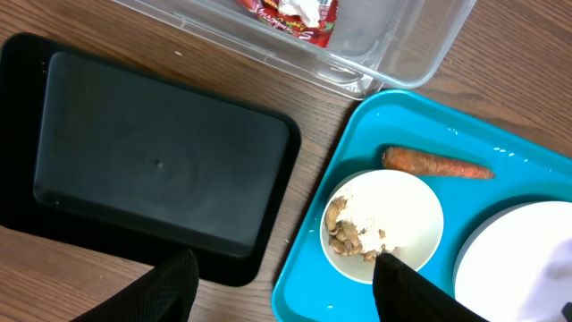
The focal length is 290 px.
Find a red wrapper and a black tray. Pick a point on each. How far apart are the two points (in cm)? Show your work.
Red wrapper: pixel (289, 23), depth ≈ 25.0 cm
Black tray: pixel (147, 165), depth ≈ 31.0 cm
Offset in the image plane ≈ 19.4 cm
Depth offset = 31.0 − 25.0 = 6.0 cm
Distance = √(offset in the image plane² + depth offset²) = √(19.4² + 6.0²) = 20.3 cm
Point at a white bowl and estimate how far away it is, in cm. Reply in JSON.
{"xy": [406, 200], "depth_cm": 29.6}
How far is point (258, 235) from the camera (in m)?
0.33
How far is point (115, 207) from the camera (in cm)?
32.0
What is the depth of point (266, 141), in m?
0.31
